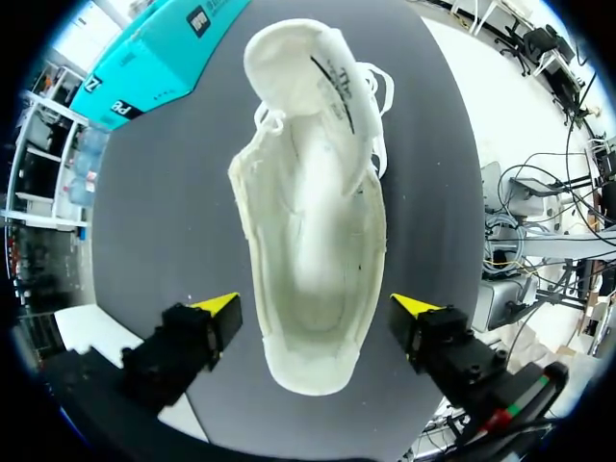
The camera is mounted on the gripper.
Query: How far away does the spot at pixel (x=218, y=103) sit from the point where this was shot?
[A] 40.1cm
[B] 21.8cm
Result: B
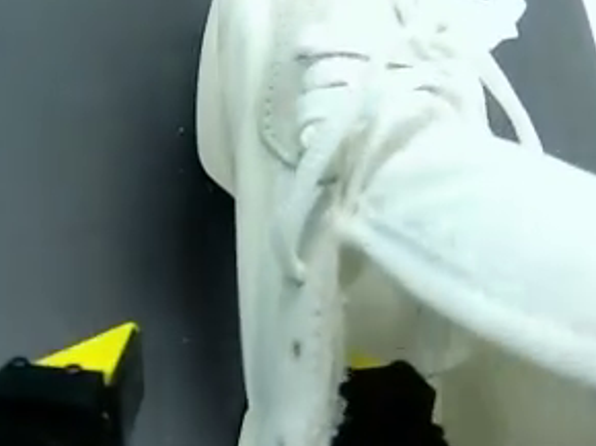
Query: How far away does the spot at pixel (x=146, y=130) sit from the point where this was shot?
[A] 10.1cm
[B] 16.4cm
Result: B
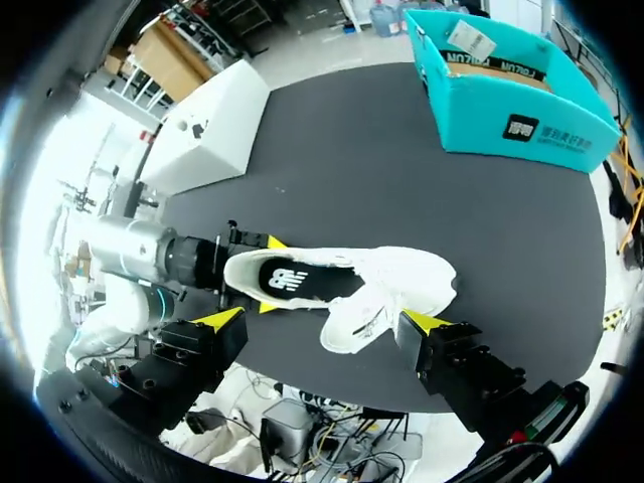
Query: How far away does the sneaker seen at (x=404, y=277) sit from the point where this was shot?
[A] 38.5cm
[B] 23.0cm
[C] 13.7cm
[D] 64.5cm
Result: B
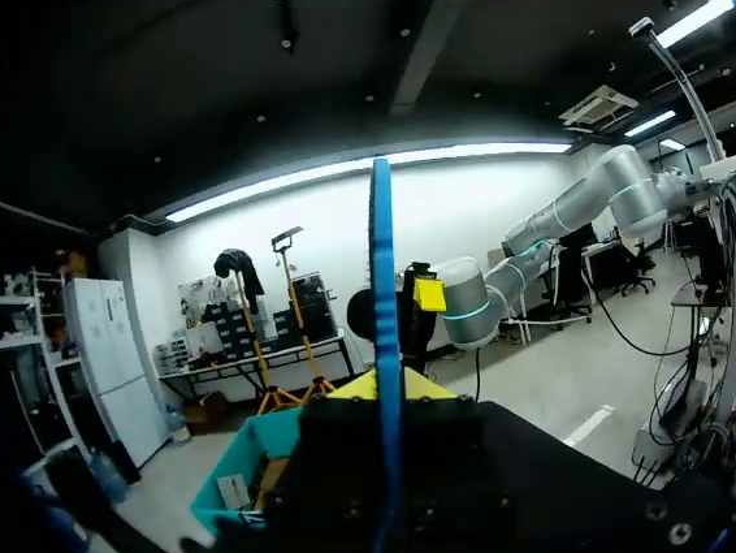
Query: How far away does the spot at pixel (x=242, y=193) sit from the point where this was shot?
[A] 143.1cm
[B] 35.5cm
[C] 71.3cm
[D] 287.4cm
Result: D
